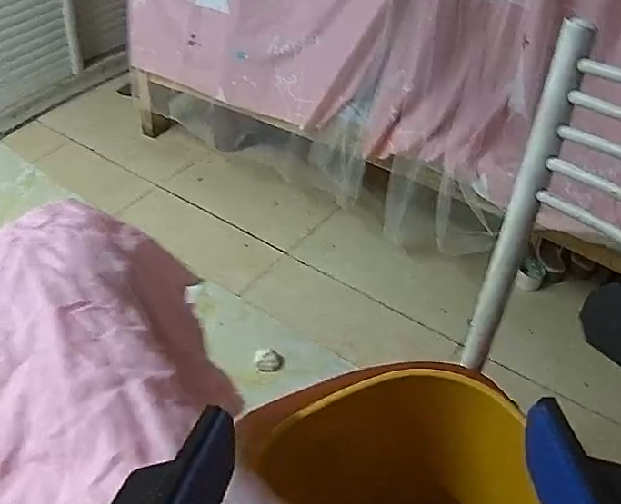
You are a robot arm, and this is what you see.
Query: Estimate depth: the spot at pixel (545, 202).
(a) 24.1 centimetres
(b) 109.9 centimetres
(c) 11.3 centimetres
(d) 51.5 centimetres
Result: d
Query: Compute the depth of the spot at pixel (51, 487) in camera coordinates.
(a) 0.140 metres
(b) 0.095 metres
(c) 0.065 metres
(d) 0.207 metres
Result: d
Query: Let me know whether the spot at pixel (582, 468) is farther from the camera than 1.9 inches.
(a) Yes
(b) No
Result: a
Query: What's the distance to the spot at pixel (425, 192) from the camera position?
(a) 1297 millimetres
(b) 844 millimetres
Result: a
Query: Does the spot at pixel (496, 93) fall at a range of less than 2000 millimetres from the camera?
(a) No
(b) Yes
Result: b
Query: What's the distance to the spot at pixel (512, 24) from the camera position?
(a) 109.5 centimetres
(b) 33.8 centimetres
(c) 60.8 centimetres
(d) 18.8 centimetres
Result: a
